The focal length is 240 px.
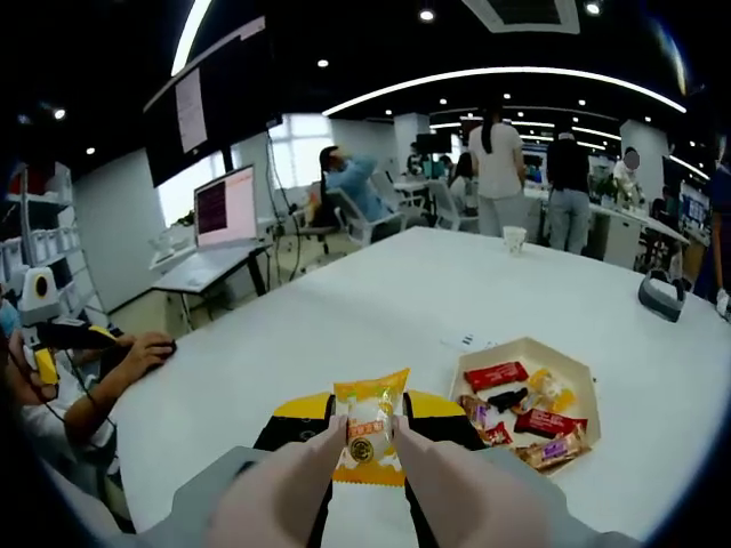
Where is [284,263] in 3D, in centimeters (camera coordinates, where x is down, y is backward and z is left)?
(-26.9, -313.6, 114.9)

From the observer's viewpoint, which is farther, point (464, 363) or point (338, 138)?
point (338, 138)

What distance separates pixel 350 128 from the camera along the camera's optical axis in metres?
4.980

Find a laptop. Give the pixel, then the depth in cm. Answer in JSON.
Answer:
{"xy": [223, 223], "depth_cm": 65.5}

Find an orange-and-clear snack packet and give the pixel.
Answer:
(368, 440)

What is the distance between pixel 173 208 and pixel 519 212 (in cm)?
480.2

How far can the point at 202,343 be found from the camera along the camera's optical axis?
423mm

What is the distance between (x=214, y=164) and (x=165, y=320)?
2.881 m

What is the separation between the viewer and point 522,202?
142.6 cm

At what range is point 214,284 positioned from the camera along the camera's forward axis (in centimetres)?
48.3

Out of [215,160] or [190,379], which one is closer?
[190,379]

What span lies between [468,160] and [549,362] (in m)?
2.173

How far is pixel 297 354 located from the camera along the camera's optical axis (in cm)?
37.9

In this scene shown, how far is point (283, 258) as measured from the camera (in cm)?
329.3

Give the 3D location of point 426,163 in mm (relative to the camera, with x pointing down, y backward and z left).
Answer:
(-1902, -3453, -906)

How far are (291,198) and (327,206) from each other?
2.543 m

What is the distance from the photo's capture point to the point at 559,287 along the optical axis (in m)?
0.450

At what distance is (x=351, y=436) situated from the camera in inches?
4.07

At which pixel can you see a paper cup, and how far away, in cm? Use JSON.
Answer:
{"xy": [514, 240], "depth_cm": 62.2}

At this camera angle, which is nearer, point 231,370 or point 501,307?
point 231,370
